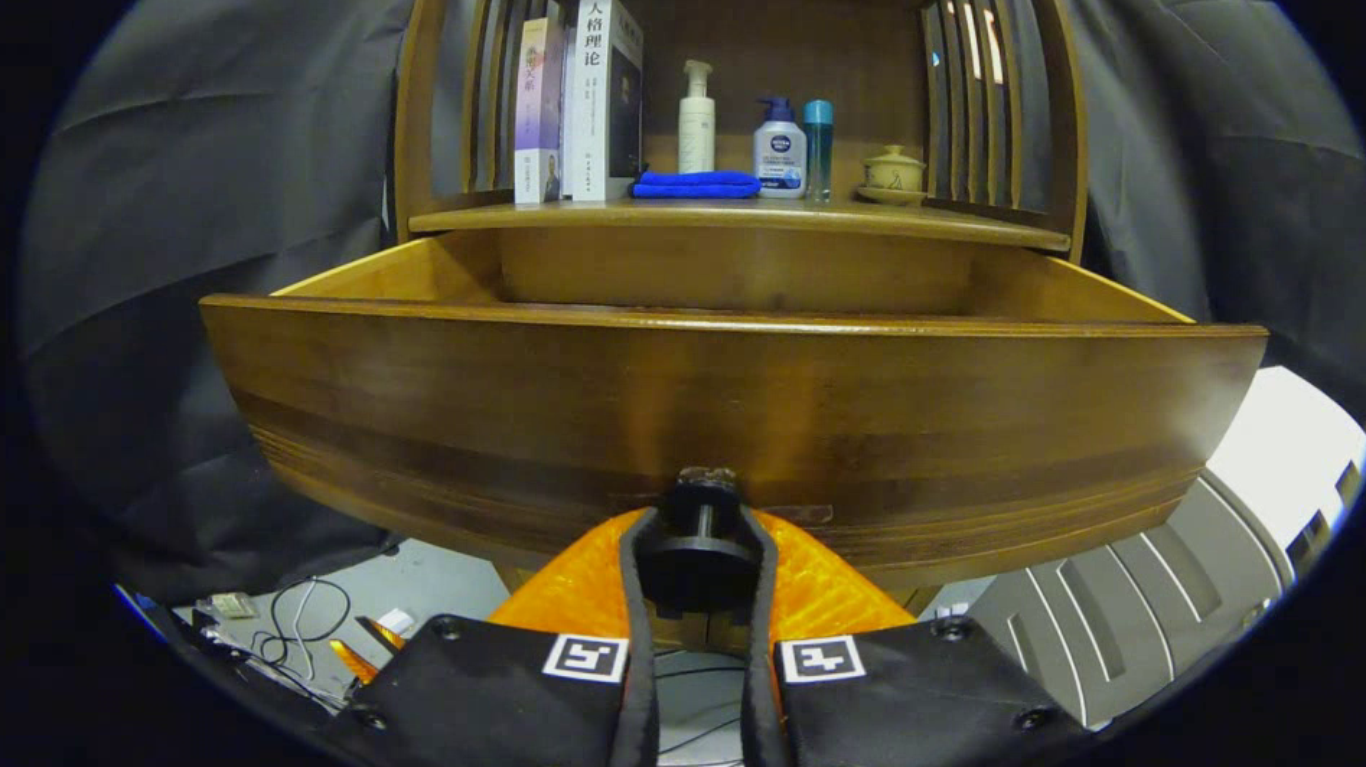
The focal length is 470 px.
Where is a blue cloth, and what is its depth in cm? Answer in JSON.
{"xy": [701, 183], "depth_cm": 47.5}
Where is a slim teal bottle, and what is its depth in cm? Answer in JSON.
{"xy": [817, 116], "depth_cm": 48.9}
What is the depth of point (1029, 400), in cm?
12.5
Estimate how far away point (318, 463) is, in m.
0.161
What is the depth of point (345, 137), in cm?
62.2
